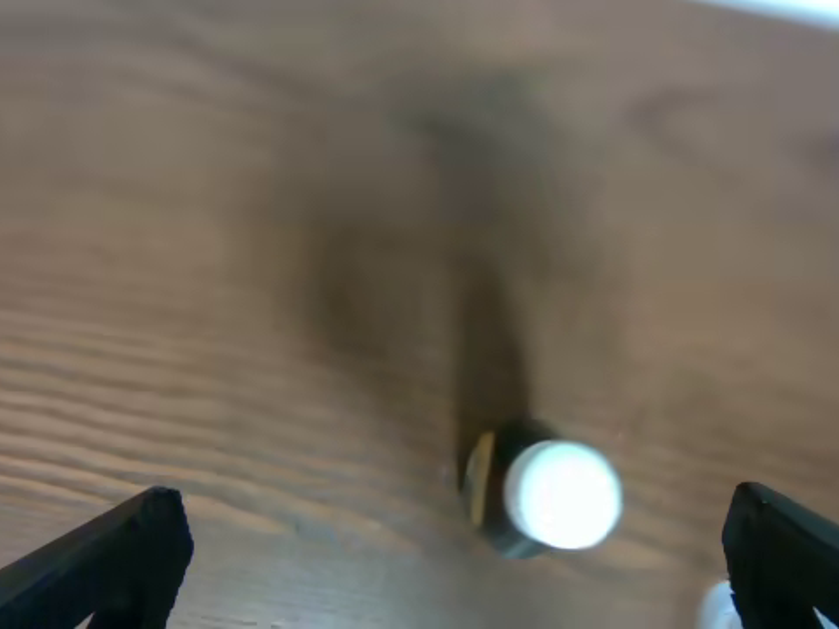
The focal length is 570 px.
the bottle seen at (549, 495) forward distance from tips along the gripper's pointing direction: 51 millimetres
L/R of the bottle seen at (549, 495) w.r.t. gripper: right
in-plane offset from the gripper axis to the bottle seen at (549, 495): right by 31 millimetres and down by 43 millimetres
